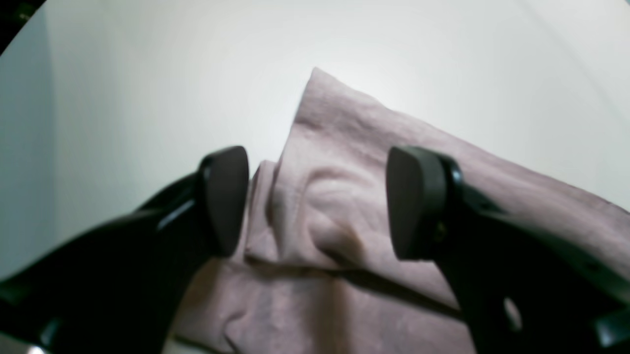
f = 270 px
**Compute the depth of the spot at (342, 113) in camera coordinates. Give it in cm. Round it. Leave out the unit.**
18

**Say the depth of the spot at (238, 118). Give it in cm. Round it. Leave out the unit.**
19

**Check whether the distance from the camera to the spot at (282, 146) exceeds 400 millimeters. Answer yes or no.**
No.

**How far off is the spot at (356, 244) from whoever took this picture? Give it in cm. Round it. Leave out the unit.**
15

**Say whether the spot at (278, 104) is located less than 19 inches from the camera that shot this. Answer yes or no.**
Yes.

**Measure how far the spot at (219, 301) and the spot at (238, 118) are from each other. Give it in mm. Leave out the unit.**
116

